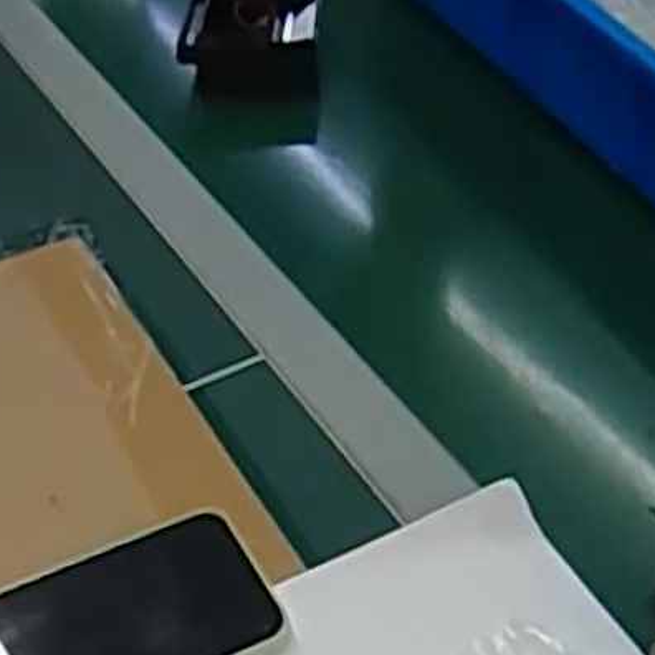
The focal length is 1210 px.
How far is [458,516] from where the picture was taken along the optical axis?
0.53m

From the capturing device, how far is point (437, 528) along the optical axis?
52.2 centimetres

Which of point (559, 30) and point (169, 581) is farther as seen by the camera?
point (559, 30)

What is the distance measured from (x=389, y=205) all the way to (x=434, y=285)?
0.10 metres

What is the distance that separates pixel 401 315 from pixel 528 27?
1.410 ft

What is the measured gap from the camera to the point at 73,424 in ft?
1.92

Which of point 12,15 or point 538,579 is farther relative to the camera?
point 12,15

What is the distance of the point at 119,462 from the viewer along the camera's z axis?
0.56 m

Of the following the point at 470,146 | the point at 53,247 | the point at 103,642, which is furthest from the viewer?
the point at 470,146

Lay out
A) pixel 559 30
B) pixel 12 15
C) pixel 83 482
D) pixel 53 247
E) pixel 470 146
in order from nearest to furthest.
pixel 83 482
pixel 53 247
pixel 559 30
pixel 12 15
pixel 470 146

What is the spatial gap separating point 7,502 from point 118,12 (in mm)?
1041

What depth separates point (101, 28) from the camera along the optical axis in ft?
4.92

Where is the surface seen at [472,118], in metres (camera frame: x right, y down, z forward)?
(0.118, -0.171, 1.004)

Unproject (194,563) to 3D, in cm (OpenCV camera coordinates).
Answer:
(-5.6, 9.9, 50.4)

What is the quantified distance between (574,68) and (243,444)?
1.138 ft

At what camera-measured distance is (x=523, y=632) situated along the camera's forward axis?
48.3cm

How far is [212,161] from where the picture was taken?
84.4cm

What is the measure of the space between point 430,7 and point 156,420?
1.640 ft

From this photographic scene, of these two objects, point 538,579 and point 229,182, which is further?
point 229,182

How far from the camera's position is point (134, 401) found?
23.47 inches

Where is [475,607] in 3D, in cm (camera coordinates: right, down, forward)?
(5.9, 11.3, 48.9)

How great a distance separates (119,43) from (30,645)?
1.17 metres

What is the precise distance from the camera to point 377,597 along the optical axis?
49.4 cm
